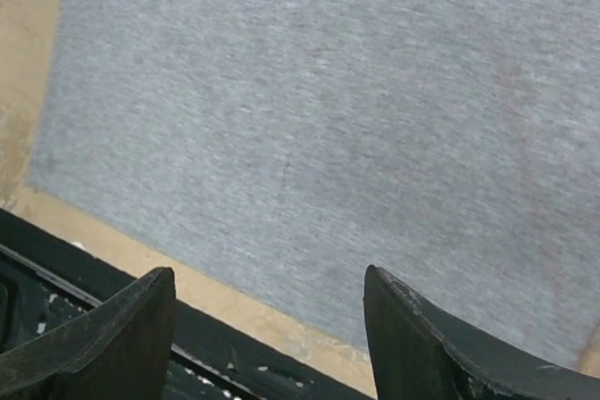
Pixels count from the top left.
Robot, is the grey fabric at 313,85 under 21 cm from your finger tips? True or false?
True
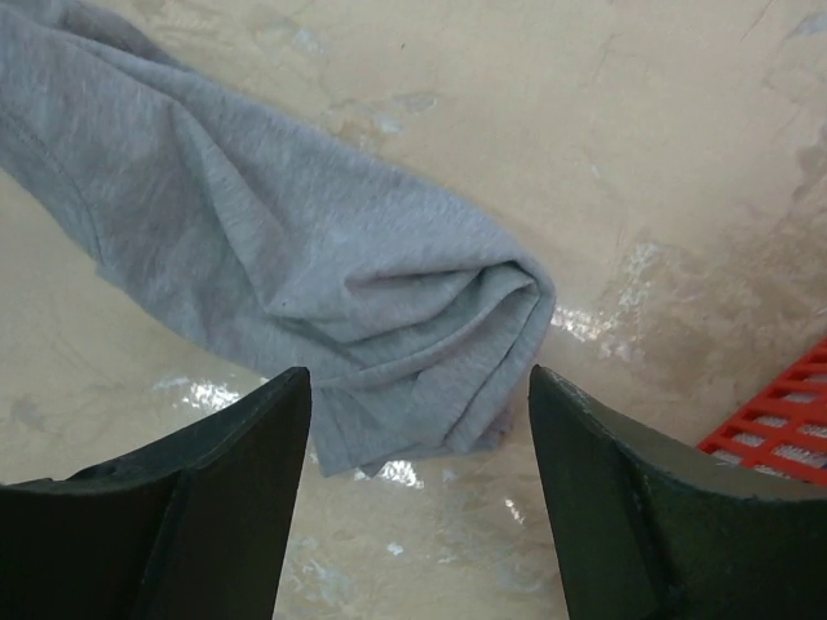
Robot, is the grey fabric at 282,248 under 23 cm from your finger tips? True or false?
True
